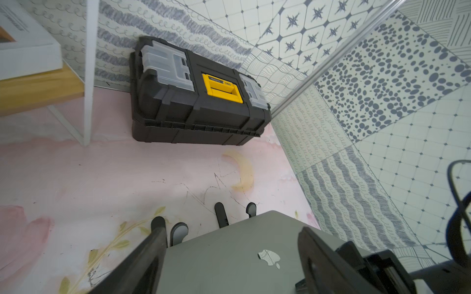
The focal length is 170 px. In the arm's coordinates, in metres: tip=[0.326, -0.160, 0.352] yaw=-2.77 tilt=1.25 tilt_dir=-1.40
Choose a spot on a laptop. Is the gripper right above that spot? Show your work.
Laptop: at (244, 258)
Going straight down, the gripper lands at: (139, 280)
Gap right in the picture: about 0.107 m
Gap up in the picture: about 0.015 m
Picture right, in the arm's axes = (cos(yaw), sin(yaw)) = (cos(-2.77), sin(-2.77)) = (-0.932, -0.363)
Picture up, in the arm's axes = (-sin(yaw), cos(yaw)) = (0.363, -0.932)
Move = gap right * picture right + gap up * picture up = 0.107 * (-0.932, -0.363) + 0.015 * (0.363, -0.932) = (-0.094, -0.053) m
Goal = tip + move = (0.326, -0.160) + (-0.094, -0.053) = (0.232, -0.213) m
Distance to move = sqrt((-0.094)^2 + (-0.053)^2) = 0.108 m
Lined up (within 0.02 m)? 0.108 >= 0.02, so no
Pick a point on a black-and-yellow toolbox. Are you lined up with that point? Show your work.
Black-and-yellow toolbox: at (200, 103)
Going straight down, the gripper lands at: (139, 280)
Gap right in the picture: about 0.001 m
Gap up in the picture: about 0.297 m
Picture right, in the arm's axes = (cos(yaw), sin(yaw)) = (cos(-2.77), sin(-2.77)) = (-0.932, -0.363)
Picture up, in the arm's axes = (-sin(yaw), cos(yaw)) = (0.363, -0.932)
Move = gap right * picture right + gap up * picture up = 0.001 * (-0.932, -0.363) + 0.297 * (0.363, -0.932) = (0.107, -0.277) m
Goal = tip + move = (0.326, -0.160) + (0.107, -0.277) = (0.433, -0.437) m
Distance to move = sqrt(0.107^2 + (-0.277)^2) = 0.297 m
Lined up (within 0.02 m)? 0.297 >= 0.02, so no
